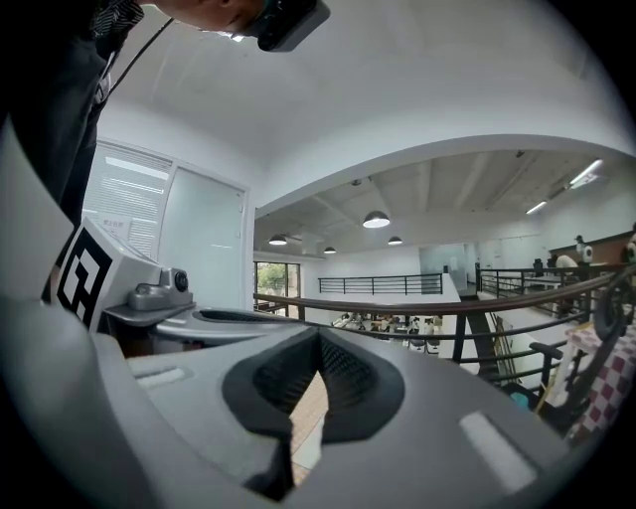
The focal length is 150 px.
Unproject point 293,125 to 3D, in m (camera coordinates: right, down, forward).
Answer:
(-0.439, -2.067, 1.978)

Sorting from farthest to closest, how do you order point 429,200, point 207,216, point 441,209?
point 441,209
point 429,200
point 207,216

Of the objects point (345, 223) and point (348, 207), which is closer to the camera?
point (348, 207)

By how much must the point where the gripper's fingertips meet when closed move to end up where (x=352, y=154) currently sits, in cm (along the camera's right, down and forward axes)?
(32.0, -102.7, 120.2)

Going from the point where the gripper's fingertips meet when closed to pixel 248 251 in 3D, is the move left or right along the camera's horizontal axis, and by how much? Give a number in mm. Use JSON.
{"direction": "left", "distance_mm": 967}

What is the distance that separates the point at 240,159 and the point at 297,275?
6781 mm

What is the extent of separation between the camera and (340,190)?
4425 mm

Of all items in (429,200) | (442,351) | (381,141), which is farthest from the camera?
(429,200)

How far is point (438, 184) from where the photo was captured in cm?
392.2

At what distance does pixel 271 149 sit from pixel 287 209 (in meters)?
3.229

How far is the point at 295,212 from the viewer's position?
5.709 metres

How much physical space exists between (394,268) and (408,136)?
6989mm

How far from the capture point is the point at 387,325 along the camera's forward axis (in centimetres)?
793.4

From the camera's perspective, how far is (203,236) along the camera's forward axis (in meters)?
1.451

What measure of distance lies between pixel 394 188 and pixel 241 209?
465.0 centimetres

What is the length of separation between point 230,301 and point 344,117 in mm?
2699

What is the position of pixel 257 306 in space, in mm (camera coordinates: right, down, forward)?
(-2490, 2142, 5483)

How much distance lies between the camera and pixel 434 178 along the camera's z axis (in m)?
3.676

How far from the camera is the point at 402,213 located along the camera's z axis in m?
6.243

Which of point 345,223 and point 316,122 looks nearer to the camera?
point 316,122

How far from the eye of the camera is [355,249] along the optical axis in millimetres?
7814

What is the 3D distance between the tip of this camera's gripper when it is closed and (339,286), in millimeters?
8472

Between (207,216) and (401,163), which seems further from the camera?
(207,216)

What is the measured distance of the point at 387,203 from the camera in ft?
17.943

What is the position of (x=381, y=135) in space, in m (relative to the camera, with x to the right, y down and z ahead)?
(0.579, -1.123, 1.158)

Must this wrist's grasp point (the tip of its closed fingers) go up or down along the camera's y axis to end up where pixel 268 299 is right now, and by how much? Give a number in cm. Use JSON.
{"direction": "down", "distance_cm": 54.7}

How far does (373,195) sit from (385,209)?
1.347 m
